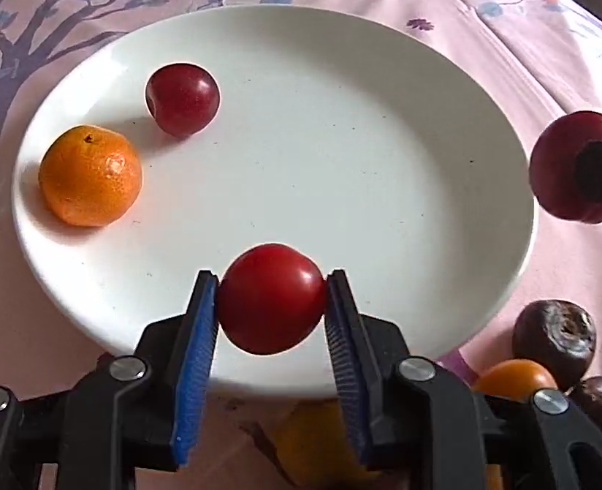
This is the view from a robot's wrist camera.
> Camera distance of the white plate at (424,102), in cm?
about 26.2 cm
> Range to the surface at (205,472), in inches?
about 5.8 in
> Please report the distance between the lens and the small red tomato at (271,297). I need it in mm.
about 116 mm
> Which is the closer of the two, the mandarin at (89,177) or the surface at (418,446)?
the surface at (418,446)
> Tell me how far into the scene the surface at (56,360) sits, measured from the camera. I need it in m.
about 0.163 m
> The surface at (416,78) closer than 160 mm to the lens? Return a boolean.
false
